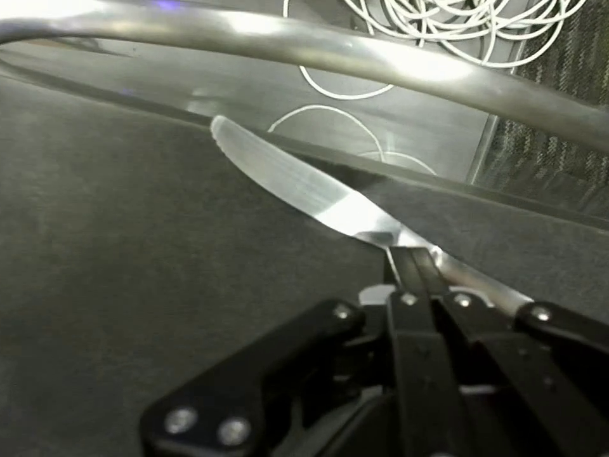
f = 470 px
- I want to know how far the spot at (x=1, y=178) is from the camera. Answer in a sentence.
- From the lens, the spot at (x=1, y=178) is about 18.9 cm away.
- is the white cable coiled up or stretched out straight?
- mostly loosely coiled, with some loose loops
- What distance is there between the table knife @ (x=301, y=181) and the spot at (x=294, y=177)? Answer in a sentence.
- A string stretched from the table knife @ (x=301, y=181) to the spot at (x=294, y=177) would measure 0.3 cm.
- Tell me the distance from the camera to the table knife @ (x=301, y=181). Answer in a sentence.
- Judging by eye, the table knife @ (x=301, y=181) is 18.6 cm from the camera.
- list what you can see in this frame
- knife, black gripper, metal bar, white cable, dark surface
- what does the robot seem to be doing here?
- It seems to be picking up or putting down a table knife with its gripper.
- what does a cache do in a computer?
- It keeps recently or often used data somewhere fast so it can be fetched quickly.
